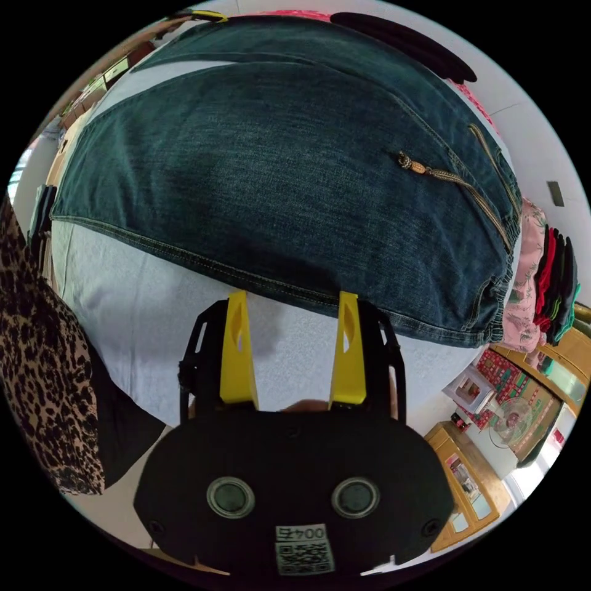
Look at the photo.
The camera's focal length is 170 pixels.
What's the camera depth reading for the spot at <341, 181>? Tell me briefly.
The spot at <341, 181> sits 13.1 cm from the camera.
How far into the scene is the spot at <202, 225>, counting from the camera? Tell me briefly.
The distance between the lens and the spot at <202, 225> is 14.0 cm.
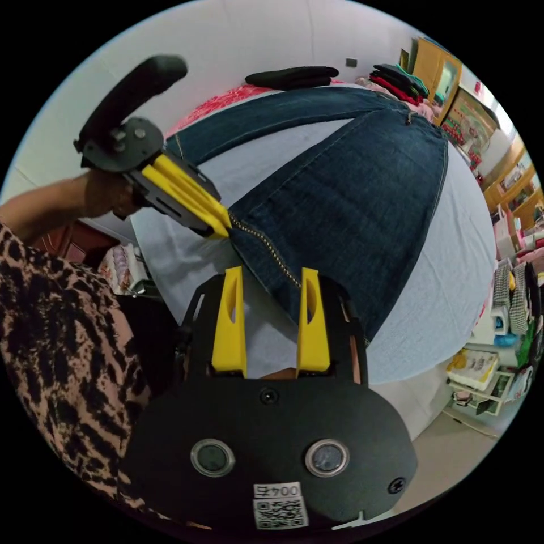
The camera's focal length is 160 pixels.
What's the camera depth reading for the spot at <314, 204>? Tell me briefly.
The spot at <314, 204> sits 21.4 cm from the camera.
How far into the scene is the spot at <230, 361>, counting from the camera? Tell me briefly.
The distance between the lens and the spot at <230, 361> is 6.2 cm.
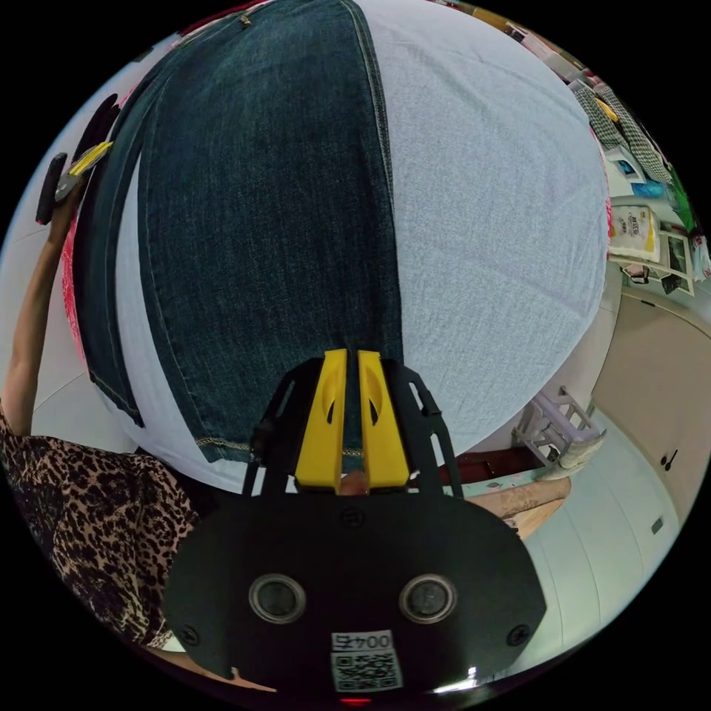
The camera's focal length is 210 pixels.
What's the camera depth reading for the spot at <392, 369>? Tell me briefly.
The spot at <392, 369> sits 10.4 cm from the camera.
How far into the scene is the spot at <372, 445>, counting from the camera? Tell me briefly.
The distance between the lens and the spot at <372, 445> is 7.0 cm.
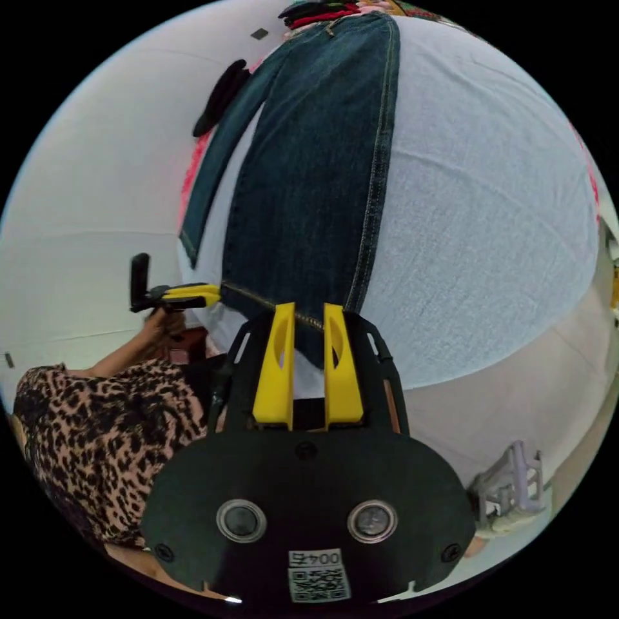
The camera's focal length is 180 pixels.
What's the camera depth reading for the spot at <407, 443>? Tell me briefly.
The spot at <407, 443> sits 4.4 cm from the camera.
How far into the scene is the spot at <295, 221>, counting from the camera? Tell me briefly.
The distance between the lens and the spot at <295, 221> is 19.2 cm.
